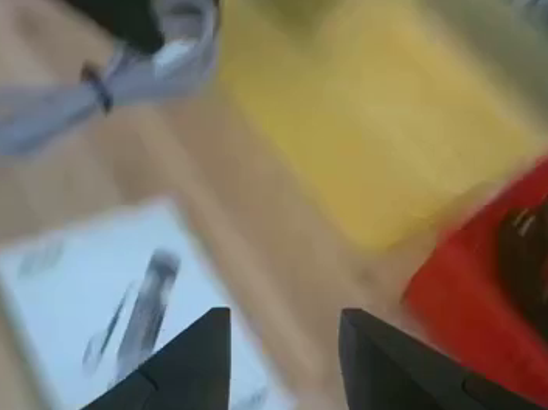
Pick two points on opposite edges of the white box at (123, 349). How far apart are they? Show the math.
True size ≈ 8.5 cm
Edge pixels: (44, 397), (224, 289)
Size in pixels = √((224 - 44)² + (397 - 289)²) = 210 px
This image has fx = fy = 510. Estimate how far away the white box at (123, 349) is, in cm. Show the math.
Distance from the camera = focal length · true size / size in pixels = 510 · 8.5 / 210 = 20.6 cm
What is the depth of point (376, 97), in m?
0.385
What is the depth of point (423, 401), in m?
0.068
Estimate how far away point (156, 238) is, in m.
0.231
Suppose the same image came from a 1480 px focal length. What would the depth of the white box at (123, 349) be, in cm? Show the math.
Distance from the camera = focal length · true size / size in pixels = 1480 · 8.5 / 210 = 59.9 cm
